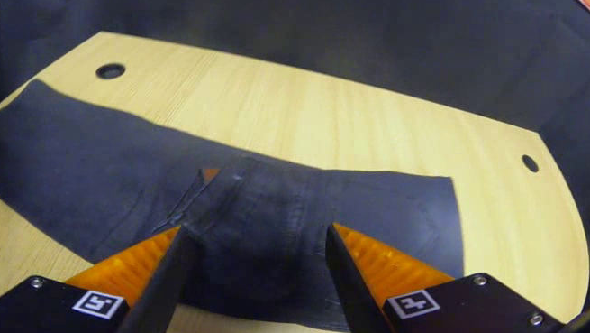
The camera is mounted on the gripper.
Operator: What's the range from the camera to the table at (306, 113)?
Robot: 455 millimetres
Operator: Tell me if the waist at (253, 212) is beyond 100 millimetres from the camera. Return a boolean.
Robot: True
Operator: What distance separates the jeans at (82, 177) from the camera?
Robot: 258 millimetres
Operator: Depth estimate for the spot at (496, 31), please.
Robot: 385 millimetres
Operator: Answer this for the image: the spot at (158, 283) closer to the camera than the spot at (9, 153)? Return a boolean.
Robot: True
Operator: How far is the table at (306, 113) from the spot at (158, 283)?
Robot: 393 millimetres
